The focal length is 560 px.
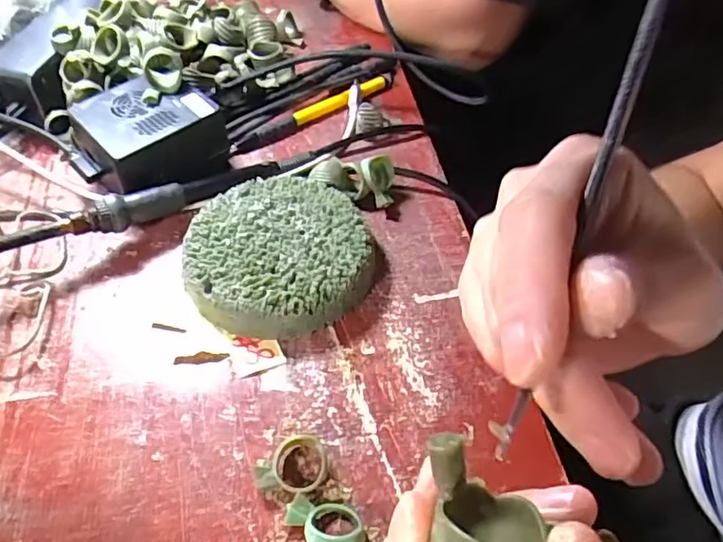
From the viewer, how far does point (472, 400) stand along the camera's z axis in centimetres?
27.0

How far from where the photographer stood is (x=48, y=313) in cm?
28.9

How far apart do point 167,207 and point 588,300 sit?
258mm

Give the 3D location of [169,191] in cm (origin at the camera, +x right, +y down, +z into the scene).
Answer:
(-11.6, -4.8, 32.2)

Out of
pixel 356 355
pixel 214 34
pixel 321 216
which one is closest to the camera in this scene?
pixel 356 355

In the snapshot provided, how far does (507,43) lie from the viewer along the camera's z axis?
47.7 cm

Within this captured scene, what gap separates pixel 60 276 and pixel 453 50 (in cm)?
35.1

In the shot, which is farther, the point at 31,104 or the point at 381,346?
the point at 31,104

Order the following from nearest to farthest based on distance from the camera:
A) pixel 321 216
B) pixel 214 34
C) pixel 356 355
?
1. pixel 356 355
2. pixel 321 216
3. pixel 214 34

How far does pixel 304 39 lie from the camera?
0.484 metres

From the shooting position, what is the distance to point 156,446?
245 mm

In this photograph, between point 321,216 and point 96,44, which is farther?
point 96,44

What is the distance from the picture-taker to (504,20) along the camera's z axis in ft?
1.506

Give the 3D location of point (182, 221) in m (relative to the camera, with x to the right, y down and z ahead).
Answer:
(-0.113, -0.032, 0.339)

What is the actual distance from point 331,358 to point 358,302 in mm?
36

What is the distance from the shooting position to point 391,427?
0.258 meters

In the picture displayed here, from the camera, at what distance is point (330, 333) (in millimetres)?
291

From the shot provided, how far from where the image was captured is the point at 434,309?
304 mm

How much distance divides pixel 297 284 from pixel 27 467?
0.153 m

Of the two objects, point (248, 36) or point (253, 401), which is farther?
point (248, 36)

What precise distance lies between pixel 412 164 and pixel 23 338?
263 mm

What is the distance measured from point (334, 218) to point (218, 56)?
17.4cm

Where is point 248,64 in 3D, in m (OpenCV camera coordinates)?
(-0.088, -0.159, 0.419)
